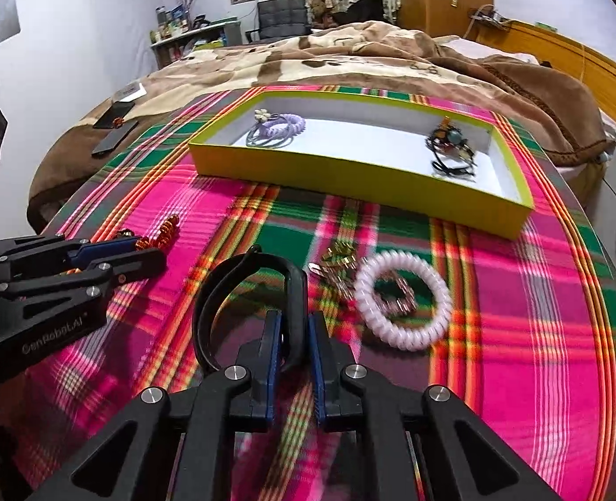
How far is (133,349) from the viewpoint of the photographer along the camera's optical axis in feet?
0.41

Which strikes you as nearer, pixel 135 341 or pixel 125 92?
pixel 135 341

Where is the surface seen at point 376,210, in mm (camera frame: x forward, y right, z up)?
(186, 48, 28)

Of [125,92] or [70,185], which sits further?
[125,92]

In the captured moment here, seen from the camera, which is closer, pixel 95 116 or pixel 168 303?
pixel 168 303

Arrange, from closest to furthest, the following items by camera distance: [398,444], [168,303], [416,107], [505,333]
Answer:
[398,444] → [505,333] → [168,303] → [416,107]

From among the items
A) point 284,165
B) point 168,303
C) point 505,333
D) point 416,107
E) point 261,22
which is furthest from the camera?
point 261,22

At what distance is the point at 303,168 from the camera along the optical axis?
0.19 metres

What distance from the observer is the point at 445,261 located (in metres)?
0.15

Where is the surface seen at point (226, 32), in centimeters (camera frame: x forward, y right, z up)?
(167.6, -66.0, 185.3)

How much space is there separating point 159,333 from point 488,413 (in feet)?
0.59

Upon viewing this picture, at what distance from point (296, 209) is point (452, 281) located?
115 millimetres

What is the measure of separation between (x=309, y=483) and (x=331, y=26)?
2.57 metres

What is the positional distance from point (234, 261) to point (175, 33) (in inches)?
105.94

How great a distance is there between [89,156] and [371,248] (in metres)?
0.66

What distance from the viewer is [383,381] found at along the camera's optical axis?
0.227 ft

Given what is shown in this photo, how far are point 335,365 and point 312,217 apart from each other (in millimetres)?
121

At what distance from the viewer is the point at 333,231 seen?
0.574 ft

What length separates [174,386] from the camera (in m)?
0.11

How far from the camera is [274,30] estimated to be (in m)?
1.81

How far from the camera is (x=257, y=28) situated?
72.91 inches

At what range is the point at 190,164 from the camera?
25.0cm

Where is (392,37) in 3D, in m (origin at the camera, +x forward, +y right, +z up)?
(0.933, 0.412, 0.987)
